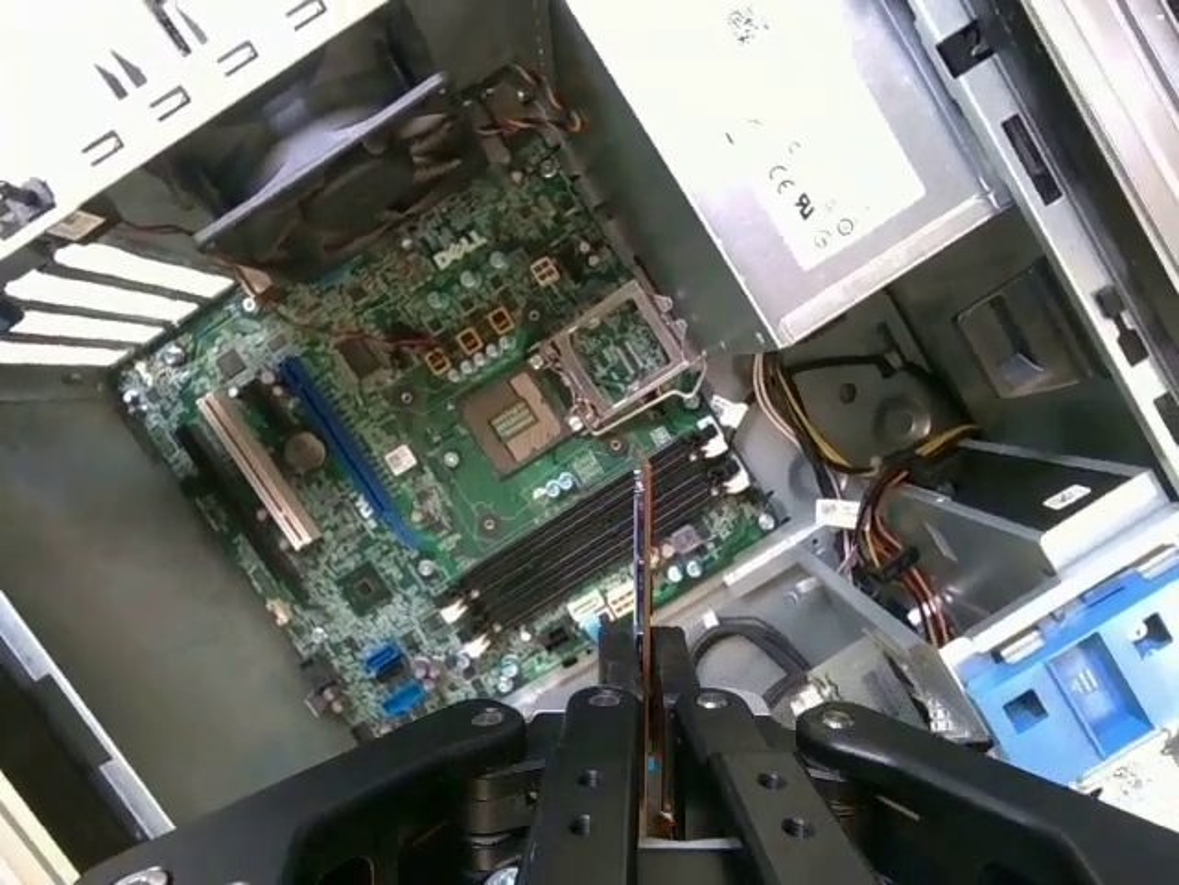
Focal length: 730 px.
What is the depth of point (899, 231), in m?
0.214
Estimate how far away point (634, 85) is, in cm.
20.8
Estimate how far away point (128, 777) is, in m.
0.218
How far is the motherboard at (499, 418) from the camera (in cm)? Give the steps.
True size ≈ 24.5 cm
Edges: (249, 575), (669, 312)
Size in the image = √((669 - 249)² + (575 - 312)²) = 496 px
Distance = focal length · true size / size in the image = 730 · 24.5 / 496 = 36.1 cm
